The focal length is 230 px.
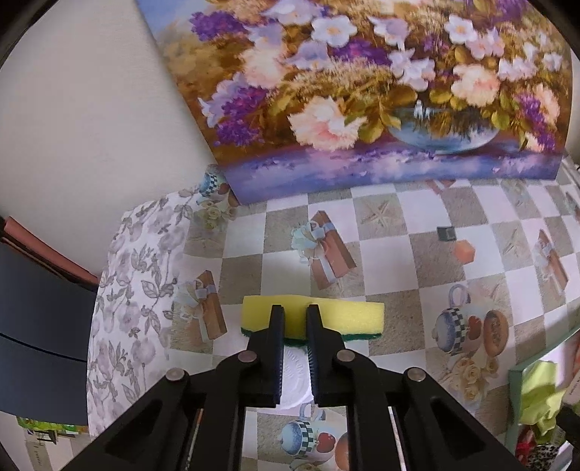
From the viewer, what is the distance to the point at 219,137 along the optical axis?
0.27 meters

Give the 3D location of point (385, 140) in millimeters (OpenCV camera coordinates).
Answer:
(115, -118, 249)

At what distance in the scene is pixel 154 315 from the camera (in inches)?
12.21

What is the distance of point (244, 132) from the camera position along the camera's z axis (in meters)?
0.26

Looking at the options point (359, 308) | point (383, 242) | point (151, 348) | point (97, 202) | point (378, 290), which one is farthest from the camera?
point (97, 202)

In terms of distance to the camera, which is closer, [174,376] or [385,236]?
[174,376]

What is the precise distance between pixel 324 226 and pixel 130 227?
44.7cm

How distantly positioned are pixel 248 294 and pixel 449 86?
0.36 metres

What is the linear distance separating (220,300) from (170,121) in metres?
0.29

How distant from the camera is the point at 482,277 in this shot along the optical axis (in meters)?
0.20

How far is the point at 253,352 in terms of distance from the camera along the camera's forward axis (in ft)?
0.26

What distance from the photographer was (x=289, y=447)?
0.17 meters

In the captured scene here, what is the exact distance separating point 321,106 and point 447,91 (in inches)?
6.10

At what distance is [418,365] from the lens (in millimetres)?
182

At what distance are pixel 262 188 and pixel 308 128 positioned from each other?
112 millimetres

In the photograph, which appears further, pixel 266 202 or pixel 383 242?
pixel 266 202

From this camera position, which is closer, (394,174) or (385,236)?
(385,236)

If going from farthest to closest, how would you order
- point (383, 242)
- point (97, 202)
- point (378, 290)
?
point (97, 202) → point (383, 242) → point (378, 290)

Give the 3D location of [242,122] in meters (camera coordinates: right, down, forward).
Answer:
(-0.057, -0.137, 0.253)

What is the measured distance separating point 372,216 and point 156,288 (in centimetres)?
35.2

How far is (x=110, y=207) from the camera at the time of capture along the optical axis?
486 millimetres

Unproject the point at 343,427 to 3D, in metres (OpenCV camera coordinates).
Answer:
(0.055, 0.195, 0.173)

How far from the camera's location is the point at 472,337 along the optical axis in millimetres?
173
